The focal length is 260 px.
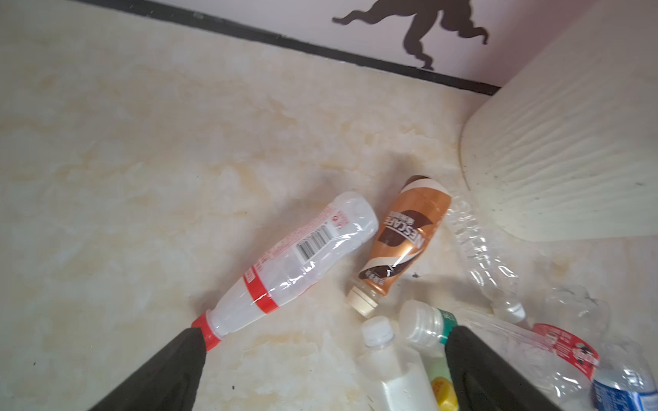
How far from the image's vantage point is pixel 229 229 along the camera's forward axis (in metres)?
0.290

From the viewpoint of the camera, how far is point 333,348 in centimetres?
28.8

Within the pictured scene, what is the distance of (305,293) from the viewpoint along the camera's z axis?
0.295 m

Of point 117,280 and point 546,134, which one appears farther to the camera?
point 546,134

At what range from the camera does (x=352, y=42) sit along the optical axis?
0.405 m

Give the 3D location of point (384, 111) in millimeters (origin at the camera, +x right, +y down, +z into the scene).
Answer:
(83, -132, 385)

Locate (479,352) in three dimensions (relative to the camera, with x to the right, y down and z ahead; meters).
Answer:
(0.046, 0.042, 0.082)

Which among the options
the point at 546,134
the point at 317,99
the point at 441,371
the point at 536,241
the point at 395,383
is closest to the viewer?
the point at 395,383

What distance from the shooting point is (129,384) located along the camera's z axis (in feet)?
0.215

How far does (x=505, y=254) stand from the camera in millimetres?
379

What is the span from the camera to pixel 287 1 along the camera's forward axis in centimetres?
35.1

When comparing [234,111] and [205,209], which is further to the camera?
[234,111]

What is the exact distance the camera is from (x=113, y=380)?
234mm

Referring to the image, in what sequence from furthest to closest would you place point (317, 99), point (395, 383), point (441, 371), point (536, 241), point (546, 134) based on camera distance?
point (536, 241), point (317, 99), point (441, 371), point (546, 134), point (395, 383)

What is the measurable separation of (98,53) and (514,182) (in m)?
0.527

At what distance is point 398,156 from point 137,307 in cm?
35.1

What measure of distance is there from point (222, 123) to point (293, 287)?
0.684 feet

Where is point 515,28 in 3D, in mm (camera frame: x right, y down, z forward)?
(290, -258, 397)

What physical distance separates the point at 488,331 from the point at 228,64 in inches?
17.79

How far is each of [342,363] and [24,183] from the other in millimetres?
370

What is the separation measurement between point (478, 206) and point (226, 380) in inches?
15.05

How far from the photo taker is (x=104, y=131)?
280 mm

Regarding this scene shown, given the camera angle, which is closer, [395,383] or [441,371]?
[395,383]
